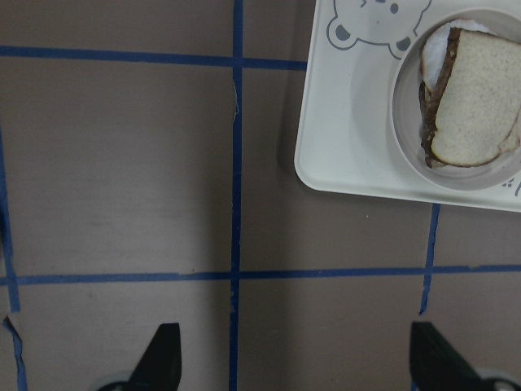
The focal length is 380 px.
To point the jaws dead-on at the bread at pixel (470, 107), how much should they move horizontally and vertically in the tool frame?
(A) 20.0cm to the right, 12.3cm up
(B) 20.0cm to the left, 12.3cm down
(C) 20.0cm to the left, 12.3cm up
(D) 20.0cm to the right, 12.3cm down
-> (A)
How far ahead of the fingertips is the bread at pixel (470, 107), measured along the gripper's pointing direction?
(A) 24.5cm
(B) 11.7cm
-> (A)
